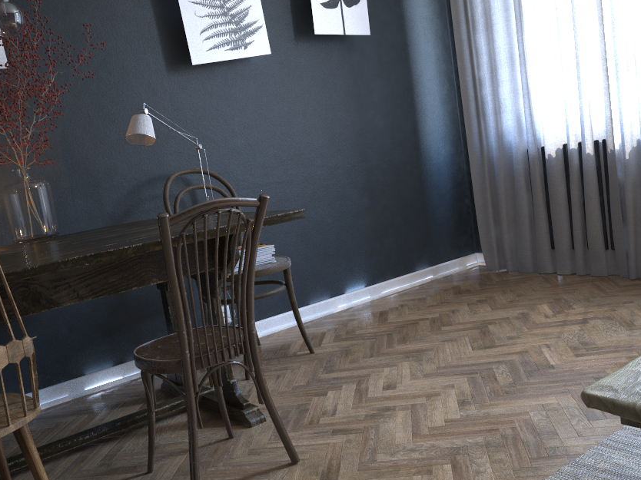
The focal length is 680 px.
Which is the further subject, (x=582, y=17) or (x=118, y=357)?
(x=582, y=17)

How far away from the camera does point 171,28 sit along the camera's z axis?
130 inches

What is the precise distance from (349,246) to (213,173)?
1028 millimetres

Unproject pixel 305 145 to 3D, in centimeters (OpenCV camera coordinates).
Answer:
(-8, -52, 378)

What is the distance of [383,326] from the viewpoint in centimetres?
342

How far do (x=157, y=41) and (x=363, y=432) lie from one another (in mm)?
2107

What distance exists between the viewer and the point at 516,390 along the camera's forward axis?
2.33 m

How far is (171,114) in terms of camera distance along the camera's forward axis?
10.8ft

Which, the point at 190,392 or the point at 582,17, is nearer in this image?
the point at 190,392

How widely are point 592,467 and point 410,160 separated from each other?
276 centimetres

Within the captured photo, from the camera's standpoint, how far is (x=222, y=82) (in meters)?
3.46

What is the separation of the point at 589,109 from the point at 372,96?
1203 mm

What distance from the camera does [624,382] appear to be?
868mm

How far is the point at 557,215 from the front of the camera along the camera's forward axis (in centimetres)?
390

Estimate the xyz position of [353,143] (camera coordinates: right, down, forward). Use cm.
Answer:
(19, -56, 399)

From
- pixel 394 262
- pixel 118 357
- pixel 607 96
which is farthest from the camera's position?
pixel 394 262

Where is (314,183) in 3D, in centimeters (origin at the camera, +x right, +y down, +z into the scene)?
(-3, -32, 382)

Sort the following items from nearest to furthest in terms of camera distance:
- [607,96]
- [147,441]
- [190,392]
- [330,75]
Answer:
1. [190,392]
2. [147,441]
3. [607,96]
4. [330,75]

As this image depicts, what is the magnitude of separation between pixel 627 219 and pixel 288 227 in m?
1.76

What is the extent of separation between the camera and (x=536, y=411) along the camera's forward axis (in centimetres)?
214

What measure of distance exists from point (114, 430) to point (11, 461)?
0.35m

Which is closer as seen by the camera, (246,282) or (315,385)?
(246,282)

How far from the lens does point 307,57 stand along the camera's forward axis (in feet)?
12.4
